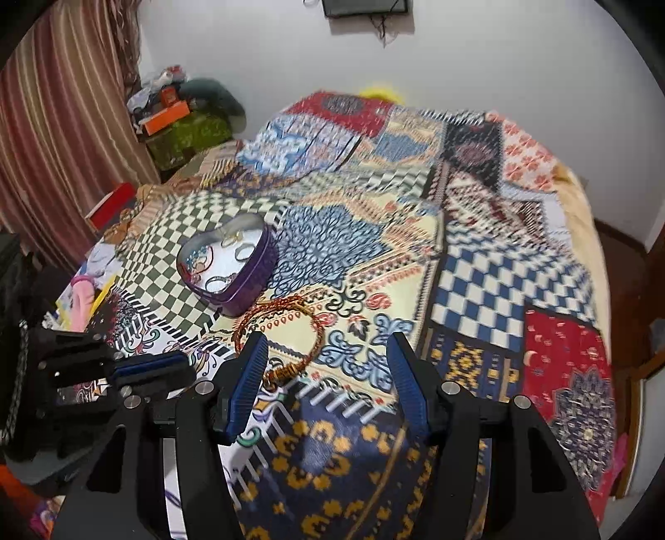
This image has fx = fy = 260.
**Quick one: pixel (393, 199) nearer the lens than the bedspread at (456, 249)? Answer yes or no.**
No

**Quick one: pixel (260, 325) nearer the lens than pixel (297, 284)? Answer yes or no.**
Yes

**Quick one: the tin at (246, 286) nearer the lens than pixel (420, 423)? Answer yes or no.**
No

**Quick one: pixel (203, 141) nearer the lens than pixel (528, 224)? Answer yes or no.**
No

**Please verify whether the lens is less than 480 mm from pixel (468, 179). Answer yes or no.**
Yes

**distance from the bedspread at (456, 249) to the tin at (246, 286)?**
177 mm

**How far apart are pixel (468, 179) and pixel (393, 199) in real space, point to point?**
166 mm

